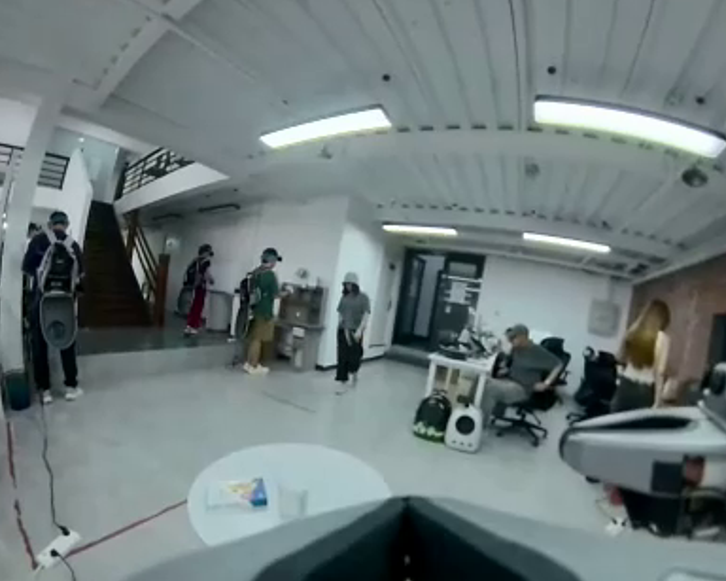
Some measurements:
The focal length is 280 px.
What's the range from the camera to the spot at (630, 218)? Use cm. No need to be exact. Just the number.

296

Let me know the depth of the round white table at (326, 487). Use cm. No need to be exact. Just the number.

65

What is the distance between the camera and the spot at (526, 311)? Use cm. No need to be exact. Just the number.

548

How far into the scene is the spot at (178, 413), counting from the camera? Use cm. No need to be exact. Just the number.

218

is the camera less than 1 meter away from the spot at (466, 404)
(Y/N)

N

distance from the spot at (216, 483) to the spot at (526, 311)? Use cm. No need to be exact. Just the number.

622

